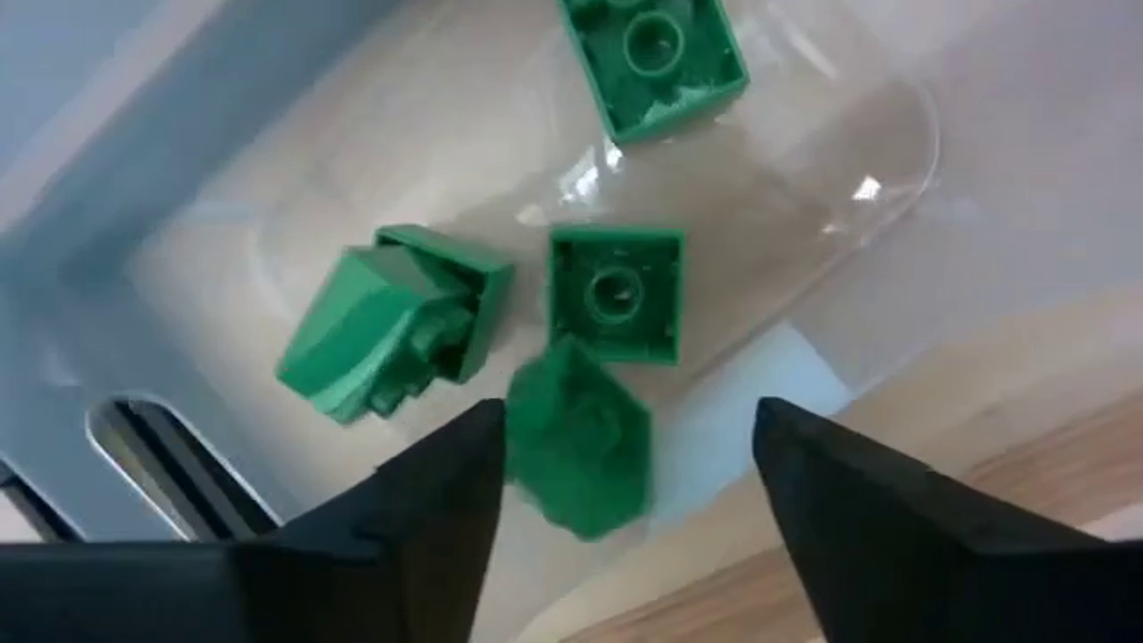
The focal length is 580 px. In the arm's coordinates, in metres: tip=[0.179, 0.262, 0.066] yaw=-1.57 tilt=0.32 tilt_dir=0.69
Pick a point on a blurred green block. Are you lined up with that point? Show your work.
Blurred green block: at (575, 443)
Spot straight below the gripper: (655, 371)
Offset right in the picture ≈ -0.013 m
Offset up in the picture ≈ -0.008 m
Picture right, in the arm's axes = (cos(yaw), sin(yaw)) = (cos(-1.57), sin(-1.57)) = (0.001, -1.000)
Picture up, in the arm's axes = (-sin(yaw), cos(yaw)) = (1.000, 0.001)
Move = offset right * picture right + offset up * picture up = -0.013 * (0.001, -1.000) + (-0.008) * (1.000, 0.001) = (-0.008, 0.013) m
New position = tip + move = (0.179, 0.262) + (-0.008, 0.013) = (0.171, 0.275) m
Length of the move = sqrt((-0.008)^2 + 0.013^2) = 0.015 m
Lined up (within 0.02 m)? 0.015 < 0.02, so yes
